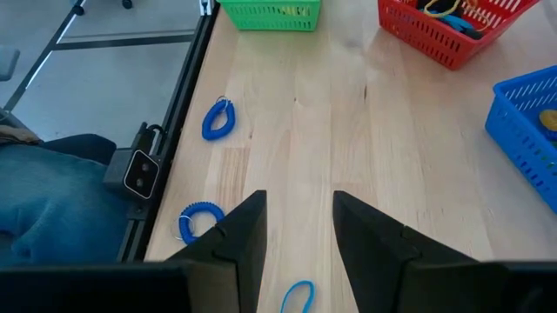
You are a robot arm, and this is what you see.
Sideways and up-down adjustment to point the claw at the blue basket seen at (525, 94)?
Right 238 millimeters and up 14 millimeters

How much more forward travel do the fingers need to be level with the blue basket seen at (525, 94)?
189 millimeters

